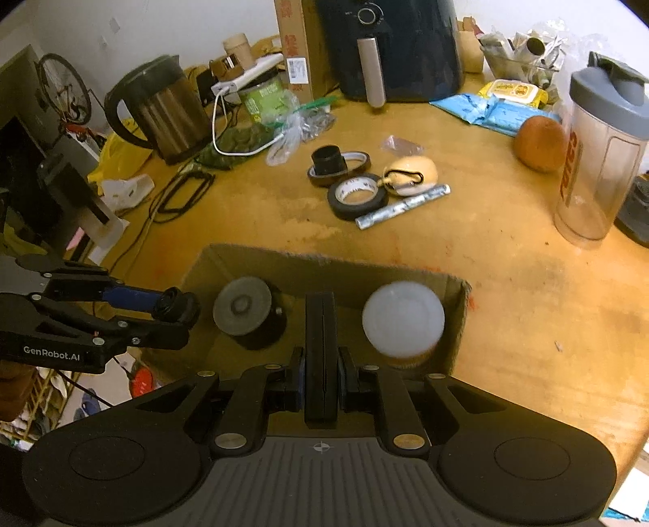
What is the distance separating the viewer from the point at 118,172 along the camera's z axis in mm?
634

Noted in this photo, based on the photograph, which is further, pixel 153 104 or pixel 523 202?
pixel 153 104

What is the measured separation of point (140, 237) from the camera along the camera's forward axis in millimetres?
494

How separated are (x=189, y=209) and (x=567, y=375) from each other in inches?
22.40

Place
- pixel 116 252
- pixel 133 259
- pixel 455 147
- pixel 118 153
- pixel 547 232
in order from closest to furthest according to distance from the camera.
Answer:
pixel 547 232
pixel 455 147
pixel 133 259
pixel 116 252
pixel 118 153

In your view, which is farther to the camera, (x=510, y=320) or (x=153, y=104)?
(x=153, y=104)

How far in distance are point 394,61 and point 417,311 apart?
48.0cm

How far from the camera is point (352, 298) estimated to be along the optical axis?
0.262 m

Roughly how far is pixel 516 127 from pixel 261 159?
1.422 feet

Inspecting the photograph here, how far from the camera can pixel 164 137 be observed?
598 mm

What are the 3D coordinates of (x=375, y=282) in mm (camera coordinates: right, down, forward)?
(42, 1, 230)

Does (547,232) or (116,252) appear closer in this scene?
(547,232)

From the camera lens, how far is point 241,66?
1.515 feet

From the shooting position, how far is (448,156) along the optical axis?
37.9 cm

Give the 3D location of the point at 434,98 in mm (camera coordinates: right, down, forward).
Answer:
(216, -345, 471)

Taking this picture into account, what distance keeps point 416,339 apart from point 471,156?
0.321 metres

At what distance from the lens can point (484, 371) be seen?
0.705 feet

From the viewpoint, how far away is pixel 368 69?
0.413 m

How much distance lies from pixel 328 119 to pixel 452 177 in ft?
0.936

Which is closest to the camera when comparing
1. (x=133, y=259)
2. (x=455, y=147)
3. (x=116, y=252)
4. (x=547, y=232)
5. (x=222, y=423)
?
(x=222, y=423)

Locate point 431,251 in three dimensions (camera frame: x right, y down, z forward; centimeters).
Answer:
(11.4, -3.1, 29.7)

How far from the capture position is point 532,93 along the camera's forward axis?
1.168 ft

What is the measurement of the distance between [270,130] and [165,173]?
1.017 ft
